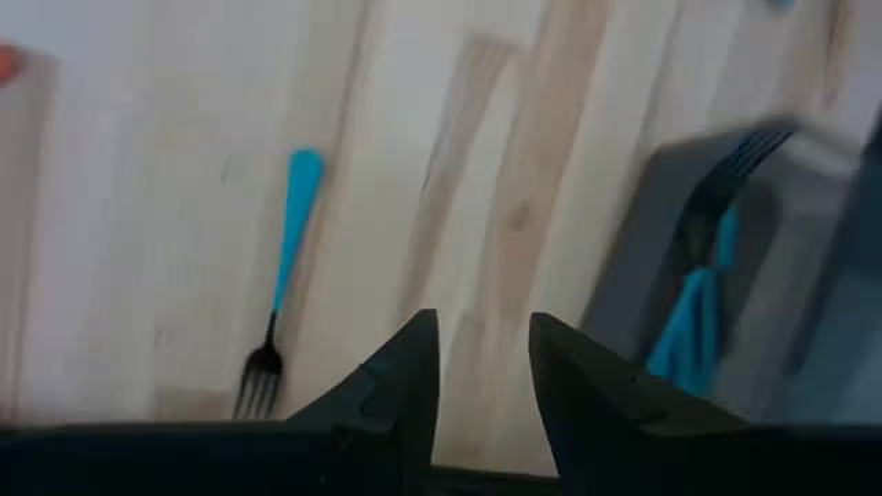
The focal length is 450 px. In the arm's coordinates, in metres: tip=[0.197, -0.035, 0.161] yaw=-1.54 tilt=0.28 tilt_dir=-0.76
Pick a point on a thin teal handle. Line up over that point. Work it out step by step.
Thin teal handle: at (305, 167)
Where the gripper would land: (406, 242)
Error right in the picture ≈ -0.059 m
Error up in the picture ≈ 0.046 m
Picture right, in the arm's axes = (cos(yaw), sin(yaw)) = (cos(-1.54), sin(-1.54)) = (0.031, -1.000)
Picture up, in the arm's axes = (-sin(yaw), cos(yaw)) = (1.000, 0.031)
Move = error right · picture right + error up · picture up = -0.059 · (0.031, -1.000) + 0.046 · (1.000, 0.031) = (0.044, 0.060) m
New position = tip + move = (0.197, -0.035) + (0.044, 0.060) = (0.241, 0.025) m
Distance to move = √(0.044² + 0.060²) = 0.074 m
Lined up to begin with (within 0.02 m)? 0.074 ≥ 0.02, so no
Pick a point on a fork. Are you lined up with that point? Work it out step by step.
Fork: at (262, 374)
Where the gripper would land: (406, 242)
Error right in the picture ≈ -0.090 m
Error up in the picture ≈ -0.079 m
Picture right, in the arm's axes = (cos(yaw), sin(yaw)) = (cos(-1.54), sin(-1.54)) = (0.031, -1.000)
Picture up, in the arm's axes = (-sin(yaw), cos(yaw)) = (1.000, 0.031)
Move = error right · picture right + error up · picture up = -0.090 · (0.031, -1.000) + (-0.079) · (1.000, 0.031) = (-0.082, 0.088) m
New position = tip + move = (0.197, -0.035) + (-0.082, 0.088) = (0.115, 0.053) m
Distance to move = √((-0.082)² + 0.088²) = 0.120 m
Lined up (within 0.02 m)? 0.120 ≥ 0.02, so no
